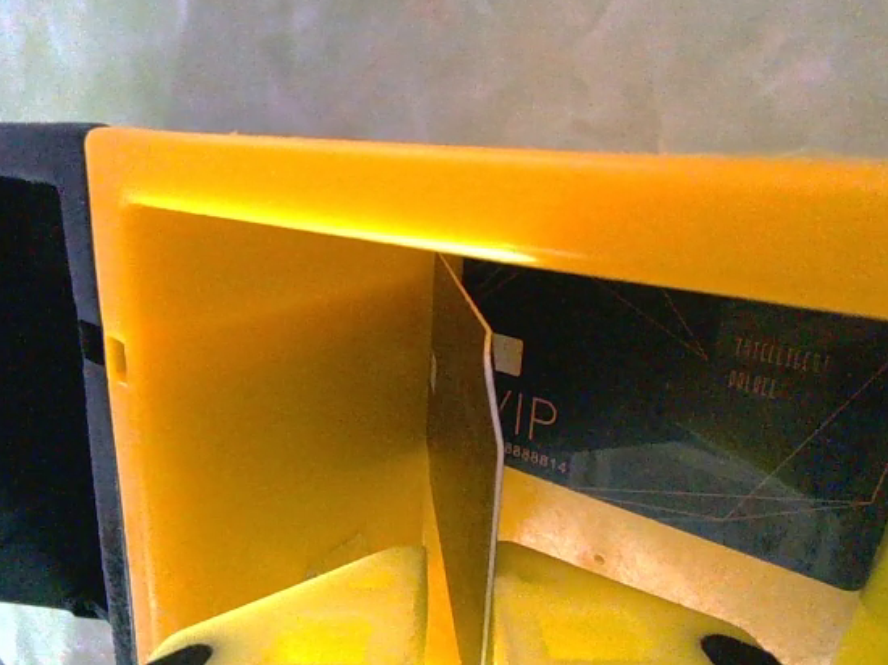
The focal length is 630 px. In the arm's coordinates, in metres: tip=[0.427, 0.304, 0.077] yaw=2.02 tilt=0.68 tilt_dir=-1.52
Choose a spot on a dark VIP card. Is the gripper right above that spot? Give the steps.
Dark VIP card: at (698, 407)
Where the gripper would land: (599, 459)
Error right in the image ≈ 0.020 m
Error up in the image ≈ 0.015 m
Image right, in the arm's axes = (cos(yaw), sin(yaw)) = (cos(2.02), sin(2.02)) = (-0.434, 0.901)
Image up, in the arm's axes = (-sin(yaw), cos(yaw)) = (-0.901, -0.434)
Move = error right × image right + error up × image up = 0.020 × (-0.434, 0.901) + 0.015 × (-0.901, -0.434) = (-0.022, 0.012) m
Goal = tip + move = (0.427, 0.304) + (-0.022, 0.012) = (0.405, 0.316) m
Length of the move = √((-0.022)² + 0.012²) = 0.025 m
Lined up (within 0.02 m)? 0.025 ≥ 0.02, so no
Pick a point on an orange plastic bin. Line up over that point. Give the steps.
Orange plastic bin: at (520, 197)
Where the gripper would land: (599, 459)
Error right in the image ≈ 0.023 m, ignoring height (the point only appears left of the landing spot because of the viewpoint)
Error up in the image ≈ 0.053 m
Image right, in the arm's axes = (cos(yaw), sin(yaw)) = (cos(2.02), sin(2.02)) = (-0.434, 0.901)
Image up, in the arm's axes = (-sin(yaw), cos(yaw)) = (-0.901, -0.434)
Move = error right × image right + error up × image up = 0.023 × (-0.434, 0.901) + 0.053 × (-0.901, -0.434) = (-0.058, -0.002) m
Goal = tip + move = (0.427, 0.304) + (-0.058, -0.002) = (0.369, 0.302) m
Length of the move = √((-0.058)² + (-0.002)²) = 0.058 m
Lined up already (within 0.02 m)? 0.058 ≥ 0.02, so no
